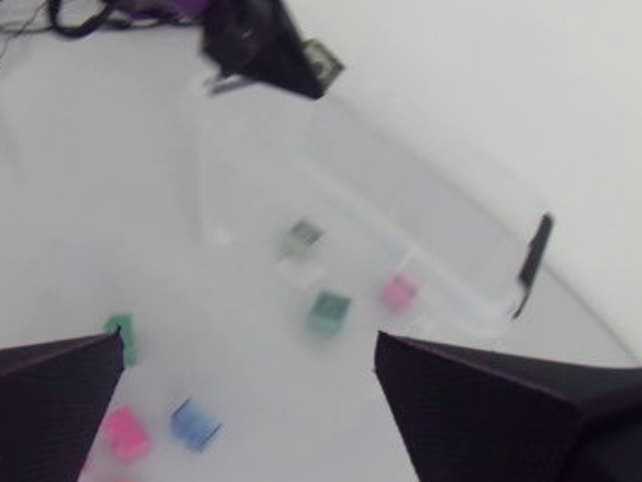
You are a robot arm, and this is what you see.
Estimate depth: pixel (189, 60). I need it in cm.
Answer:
It's about 71.6 cm away.
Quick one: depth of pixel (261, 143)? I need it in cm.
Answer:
Depth: 26.6 cm.
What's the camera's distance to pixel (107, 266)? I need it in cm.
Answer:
Somewhere near 36.4 cm.
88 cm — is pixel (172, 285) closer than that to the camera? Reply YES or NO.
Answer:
YES
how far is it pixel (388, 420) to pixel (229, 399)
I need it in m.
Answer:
Roughly 0.140 m.
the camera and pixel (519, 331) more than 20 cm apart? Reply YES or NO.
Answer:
YES
